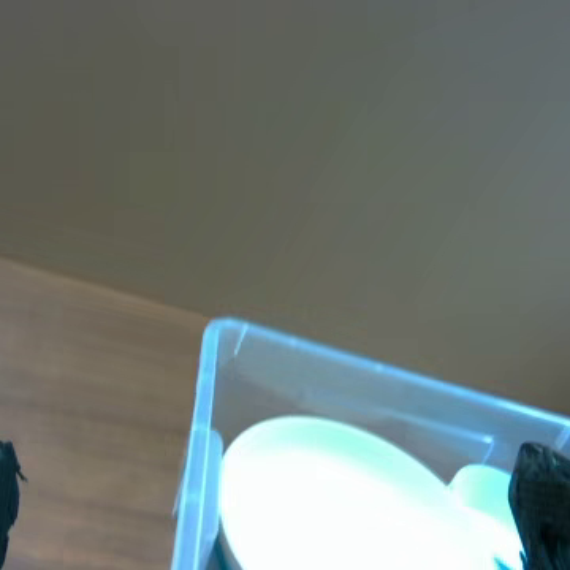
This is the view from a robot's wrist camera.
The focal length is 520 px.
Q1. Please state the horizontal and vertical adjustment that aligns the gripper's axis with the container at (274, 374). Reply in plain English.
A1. You'd move 0.5 cm to the right and 18.3 cm down.

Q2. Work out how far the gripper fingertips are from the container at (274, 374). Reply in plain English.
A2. The container sits 33.7 cm from the gripper's fingertips.

